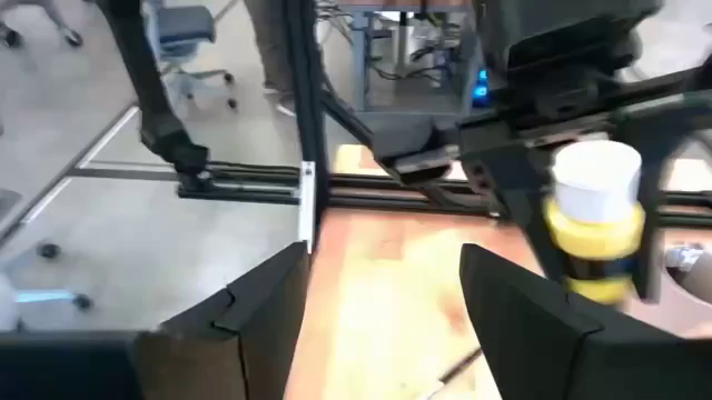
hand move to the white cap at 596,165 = right: 82 mm, up: 19 mm and forward: 37 mm
